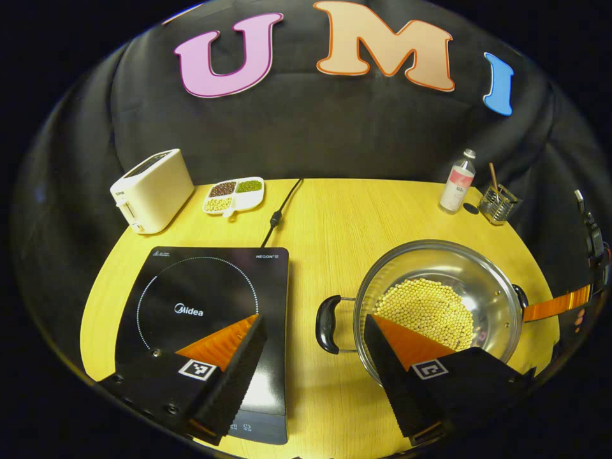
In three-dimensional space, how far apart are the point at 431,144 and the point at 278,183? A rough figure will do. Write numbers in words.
four hundred fifty-two millimetres
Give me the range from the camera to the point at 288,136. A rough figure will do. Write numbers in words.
four hundred sixty-two millimetres
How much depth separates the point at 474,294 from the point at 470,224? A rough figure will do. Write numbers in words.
one hundred seventy-four millimetres
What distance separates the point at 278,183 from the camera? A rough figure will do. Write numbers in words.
five hundred forty-seven millimetres
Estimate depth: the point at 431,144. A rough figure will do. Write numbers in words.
four hundred forty millimetres
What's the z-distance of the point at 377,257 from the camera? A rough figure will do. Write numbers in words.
three hundred thirty-nine millimetres
